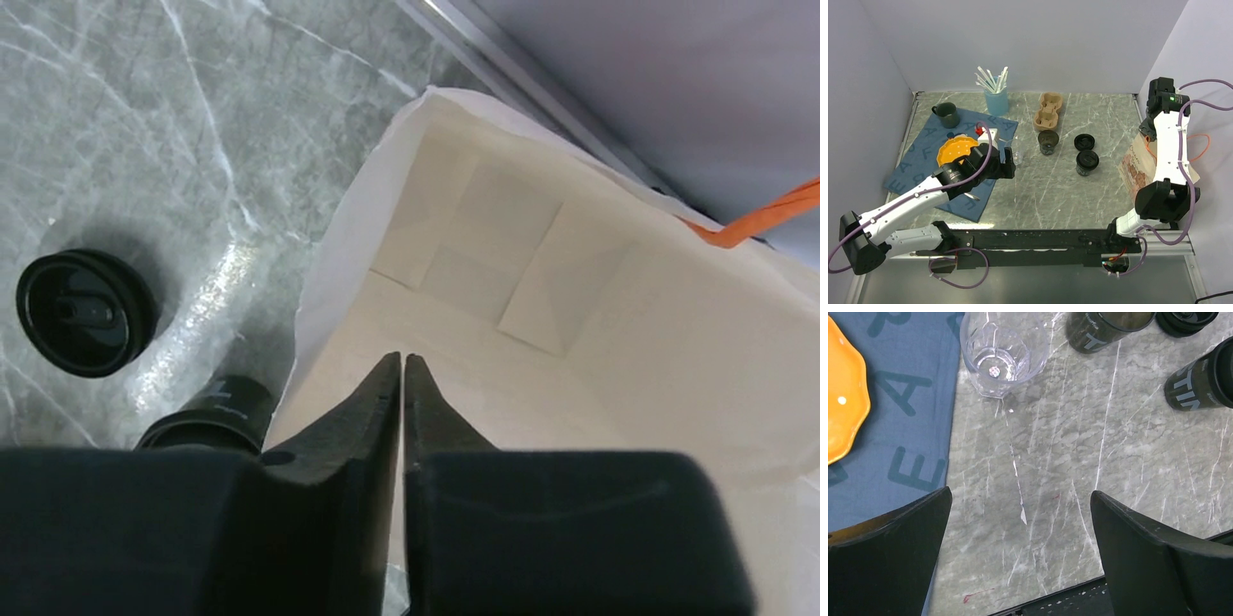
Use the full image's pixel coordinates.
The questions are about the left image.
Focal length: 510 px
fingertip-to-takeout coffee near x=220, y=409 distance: 221mm
